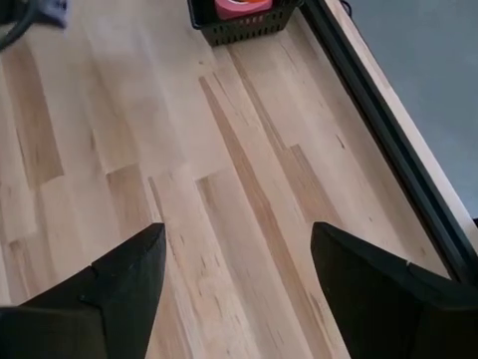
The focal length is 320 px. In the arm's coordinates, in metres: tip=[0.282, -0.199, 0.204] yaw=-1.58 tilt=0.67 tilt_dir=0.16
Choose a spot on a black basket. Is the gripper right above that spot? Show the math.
Black basket: at (223, 31)
Where the gripper would land: (252, 264)
Error right in the image ≈ -0.020 m
Error up in the image ≈ 0.238 m
Image right, in the arm's axes = (cos(yaw), sin(yaw)) = (cos(-1.58), sin(-1.58)) = (-0.009, -1.000)
Image up, in the arm's axes = (-sin(yaw), cos(yaw)) = (1.000, -0.009)
Move = error right × image right + error up × image up = -0.020 × (-0.009, -1.000) + 0.238 × (1.000, -0.009) = (0.238, 0.018) m
Target = tip + move = (0.282, -0.199) + (0.238, 0.018) = (0.520, -0.181) m
Length of the move = √(0.238² + 0.018²) = 0.239 m
Lined up (within 0.02 m)? 0.239 ≥ 0.02, so no
